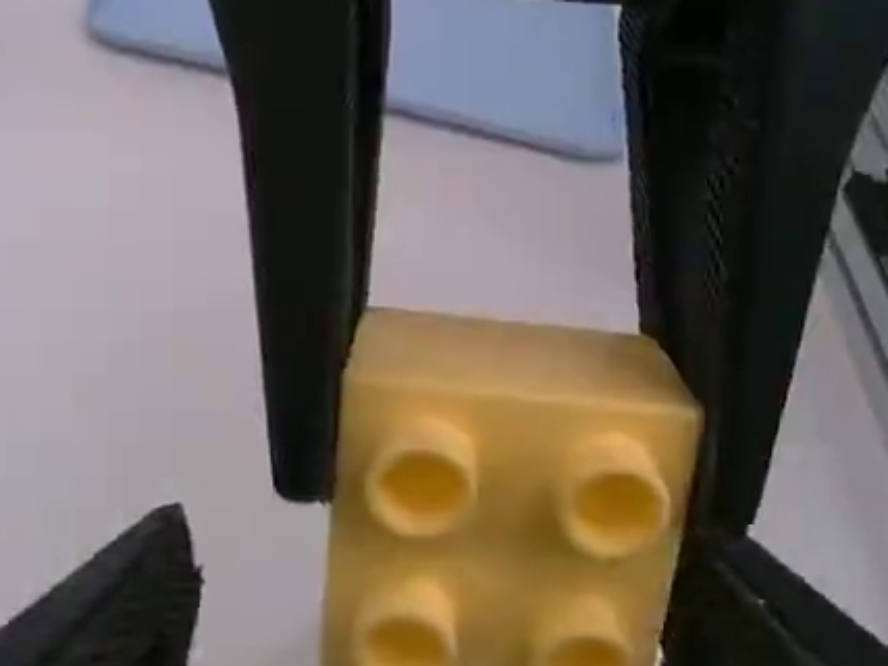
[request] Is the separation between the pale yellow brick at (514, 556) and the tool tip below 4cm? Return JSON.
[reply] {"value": true}
